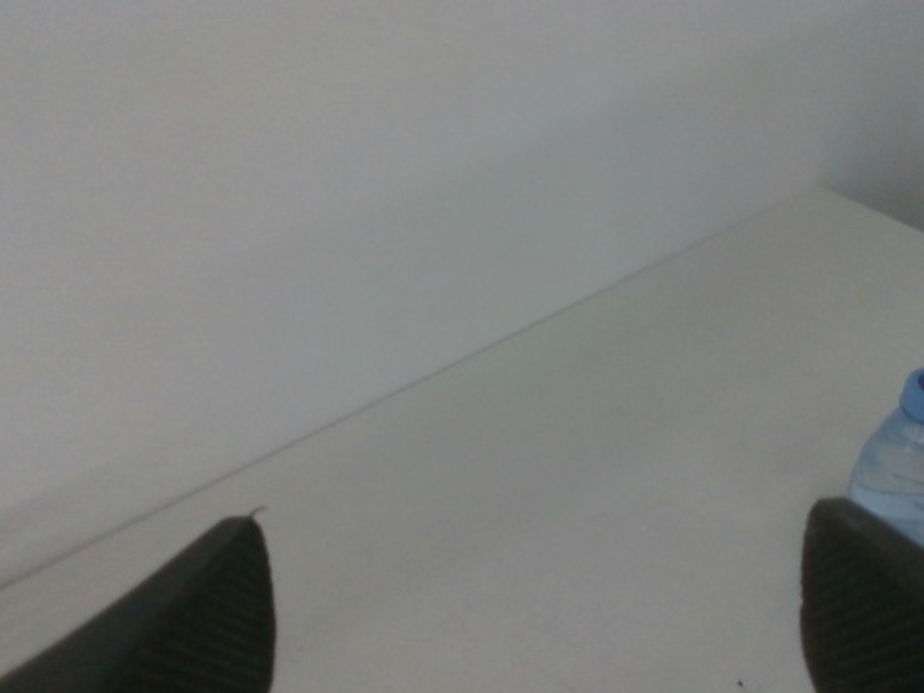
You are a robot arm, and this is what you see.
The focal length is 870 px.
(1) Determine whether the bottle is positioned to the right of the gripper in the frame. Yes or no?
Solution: Yes
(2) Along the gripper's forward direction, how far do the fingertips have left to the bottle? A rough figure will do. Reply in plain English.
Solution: The approach-axis offset between the TCP and the bottle is 12 inches.
